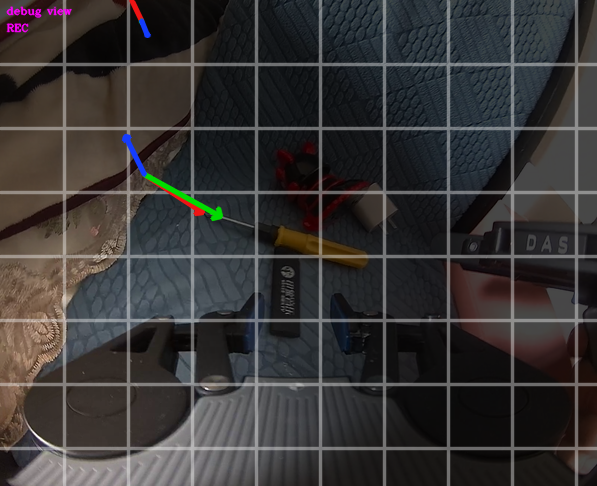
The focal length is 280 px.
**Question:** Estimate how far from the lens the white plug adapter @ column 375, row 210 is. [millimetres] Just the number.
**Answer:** 319

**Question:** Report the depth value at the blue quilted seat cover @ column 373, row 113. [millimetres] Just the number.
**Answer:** 275

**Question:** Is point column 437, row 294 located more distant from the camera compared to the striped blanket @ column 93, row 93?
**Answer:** yes

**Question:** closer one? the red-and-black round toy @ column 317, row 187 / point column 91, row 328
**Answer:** point column 91, row 328

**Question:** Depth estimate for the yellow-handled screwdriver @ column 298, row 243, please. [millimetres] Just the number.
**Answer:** 262

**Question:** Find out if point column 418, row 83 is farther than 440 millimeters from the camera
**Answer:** no

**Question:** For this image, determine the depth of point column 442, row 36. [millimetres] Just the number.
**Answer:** 205

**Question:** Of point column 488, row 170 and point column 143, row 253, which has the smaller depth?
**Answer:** point column 143, row 253

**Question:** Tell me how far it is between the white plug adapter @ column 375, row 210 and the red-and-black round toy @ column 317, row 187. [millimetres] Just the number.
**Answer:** 84

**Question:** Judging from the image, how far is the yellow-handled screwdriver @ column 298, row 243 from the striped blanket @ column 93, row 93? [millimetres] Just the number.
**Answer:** 211

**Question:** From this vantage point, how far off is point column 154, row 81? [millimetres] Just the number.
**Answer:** 174

